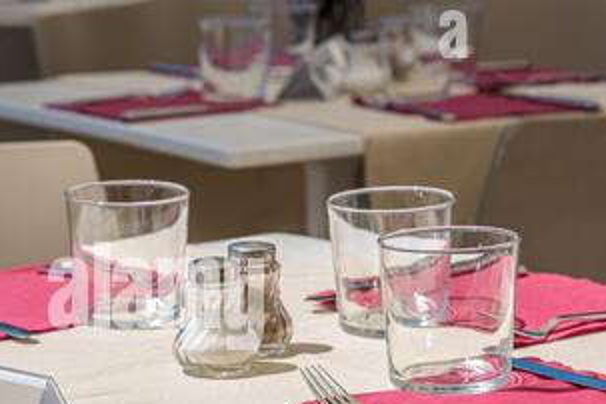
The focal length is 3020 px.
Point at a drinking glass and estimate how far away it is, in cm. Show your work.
Pixel: (449, 307)
Edge pixels: (447, 393), (451, 227)
Apparent span = √((451 - 447)² + (393 - 227)²) = 166 px
Physical span ≈ 10.3 cm
Distance = focal length × physical span / apparent span = 3020 × 10.3 / 166 = 187.4 cm
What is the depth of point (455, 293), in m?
1.84
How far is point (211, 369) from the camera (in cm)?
192.6
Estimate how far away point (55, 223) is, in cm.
269.4
